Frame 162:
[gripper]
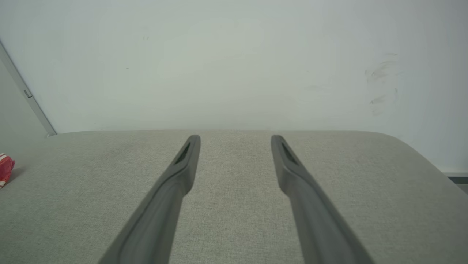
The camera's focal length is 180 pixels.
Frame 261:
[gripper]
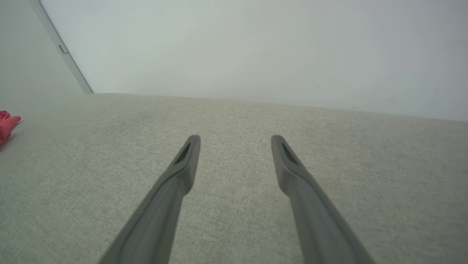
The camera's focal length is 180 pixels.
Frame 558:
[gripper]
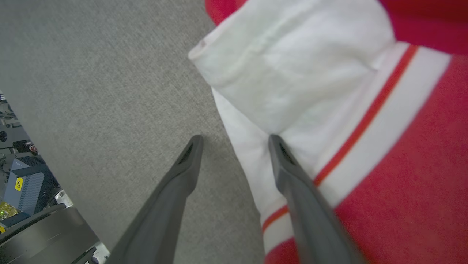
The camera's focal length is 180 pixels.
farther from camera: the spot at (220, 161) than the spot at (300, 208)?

yes

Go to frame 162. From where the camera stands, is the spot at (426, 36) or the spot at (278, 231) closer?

The spot at (278, 231), I think.

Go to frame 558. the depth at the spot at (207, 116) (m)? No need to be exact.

Depth: 0.11m.

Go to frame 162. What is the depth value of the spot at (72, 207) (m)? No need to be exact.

0.29m.

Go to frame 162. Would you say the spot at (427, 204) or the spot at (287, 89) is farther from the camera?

The spot at (287, 89) is deeper.

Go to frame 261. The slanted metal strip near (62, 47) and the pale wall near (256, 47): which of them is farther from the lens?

Probably the slanted metal strip.

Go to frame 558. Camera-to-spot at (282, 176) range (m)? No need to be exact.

That's 0.08m.

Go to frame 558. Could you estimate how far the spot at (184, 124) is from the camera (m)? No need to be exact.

Roughly 0.11m from the viewpoint.

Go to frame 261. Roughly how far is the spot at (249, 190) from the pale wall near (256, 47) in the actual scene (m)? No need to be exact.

About 0.37m.

